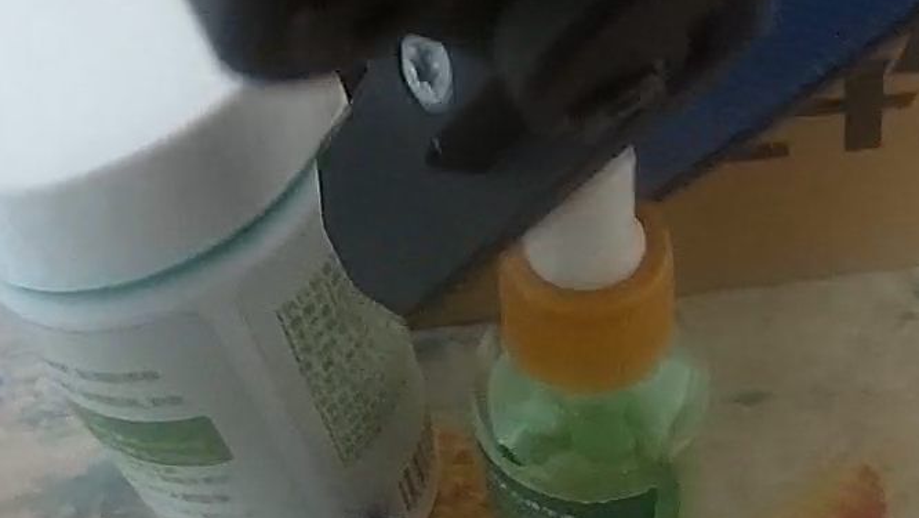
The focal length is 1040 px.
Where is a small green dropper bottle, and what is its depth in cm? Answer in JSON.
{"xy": [594, 397], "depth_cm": 11.9}
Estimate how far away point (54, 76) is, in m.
0.096
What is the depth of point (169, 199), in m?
0.093
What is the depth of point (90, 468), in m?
0.187
